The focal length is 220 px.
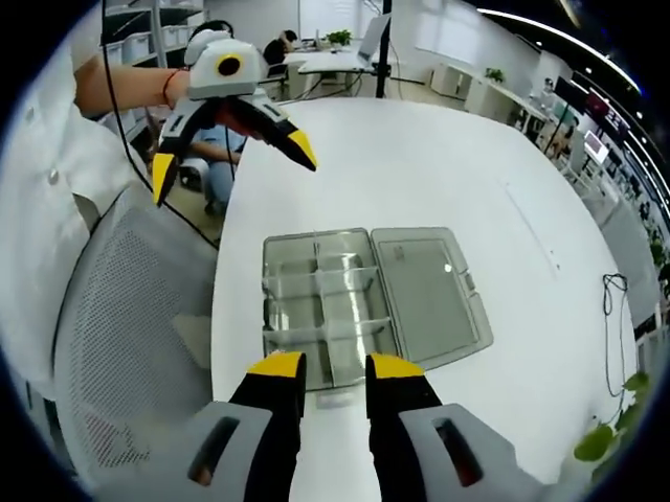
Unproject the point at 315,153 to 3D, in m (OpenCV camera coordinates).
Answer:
(-0.040, -0.205, 0.406)

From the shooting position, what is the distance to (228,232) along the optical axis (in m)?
0.297

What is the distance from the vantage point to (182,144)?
0.143 meters

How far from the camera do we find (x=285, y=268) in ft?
0.871

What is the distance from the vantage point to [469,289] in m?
0.225

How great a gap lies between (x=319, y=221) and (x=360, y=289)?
11.6 centimetres

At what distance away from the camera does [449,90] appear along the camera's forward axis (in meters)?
3.042

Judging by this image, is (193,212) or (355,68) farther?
(193,212)

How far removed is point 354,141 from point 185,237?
1.244 ft

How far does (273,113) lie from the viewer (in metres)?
0.198

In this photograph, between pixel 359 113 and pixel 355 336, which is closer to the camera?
pixel 355 336

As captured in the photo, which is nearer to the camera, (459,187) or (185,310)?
(185,310)

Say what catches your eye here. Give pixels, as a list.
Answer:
- mesh chair (135, 314)

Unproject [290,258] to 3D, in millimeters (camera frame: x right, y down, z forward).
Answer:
(-55, 3, 265)

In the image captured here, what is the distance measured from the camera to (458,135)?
1.663 ft

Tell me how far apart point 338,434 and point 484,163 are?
2.011ft

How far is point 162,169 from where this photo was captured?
5.01 inches

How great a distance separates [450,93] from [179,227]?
4983 mm
